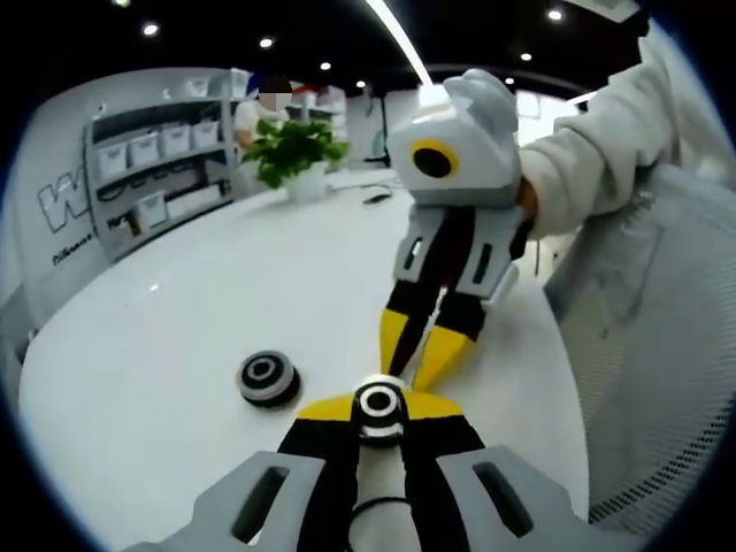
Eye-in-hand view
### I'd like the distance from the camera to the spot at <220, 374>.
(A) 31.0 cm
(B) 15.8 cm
(B)

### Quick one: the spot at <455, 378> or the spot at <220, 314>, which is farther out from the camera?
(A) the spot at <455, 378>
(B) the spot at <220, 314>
(B)

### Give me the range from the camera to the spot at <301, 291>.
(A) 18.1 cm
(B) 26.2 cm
(B)

